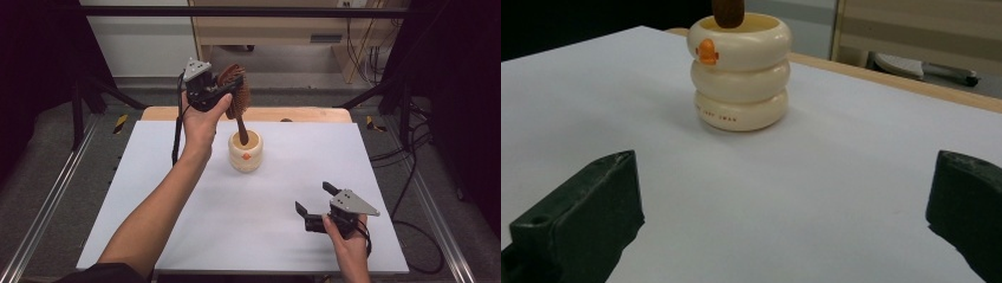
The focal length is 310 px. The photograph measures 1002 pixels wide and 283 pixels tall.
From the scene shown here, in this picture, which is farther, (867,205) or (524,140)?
(524,140)

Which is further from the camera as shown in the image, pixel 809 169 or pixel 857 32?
pixel 857 32

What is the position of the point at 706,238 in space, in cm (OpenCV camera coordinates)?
(-3.0, 6.6, 21.1)

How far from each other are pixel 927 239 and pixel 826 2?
1.42 meters

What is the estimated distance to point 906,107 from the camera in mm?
364

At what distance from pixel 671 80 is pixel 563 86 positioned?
145 millimetres

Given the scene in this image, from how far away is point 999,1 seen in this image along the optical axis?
1.08m

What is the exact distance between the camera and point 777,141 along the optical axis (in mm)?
306

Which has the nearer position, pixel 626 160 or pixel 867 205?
pixel 626 160

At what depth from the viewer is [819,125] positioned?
32.9 cm

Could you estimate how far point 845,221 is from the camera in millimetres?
222

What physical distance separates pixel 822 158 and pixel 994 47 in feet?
4.21

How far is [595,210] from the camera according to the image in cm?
7.0

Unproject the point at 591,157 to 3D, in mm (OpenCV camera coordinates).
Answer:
(-148, 14, 287)

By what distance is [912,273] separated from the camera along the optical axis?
18.7cm

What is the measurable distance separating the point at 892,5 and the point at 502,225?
146.1cm

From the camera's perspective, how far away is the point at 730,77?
0.28 m

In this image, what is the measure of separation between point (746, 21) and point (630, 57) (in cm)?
26.7

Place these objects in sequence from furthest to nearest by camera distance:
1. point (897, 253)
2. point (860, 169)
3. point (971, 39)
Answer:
point (971, 39) → point (860, 169) → point (897, 253)

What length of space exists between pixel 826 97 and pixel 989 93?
1851 mm

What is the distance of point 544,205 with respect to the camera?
0.206ft

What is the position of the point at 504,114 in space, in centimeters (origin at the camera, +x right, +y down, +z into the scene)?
(-28.2, -3.1, 35.4)

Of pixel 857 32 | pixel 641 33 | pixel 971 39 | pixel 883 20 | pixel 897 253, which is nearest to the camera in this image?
pixel 897 253
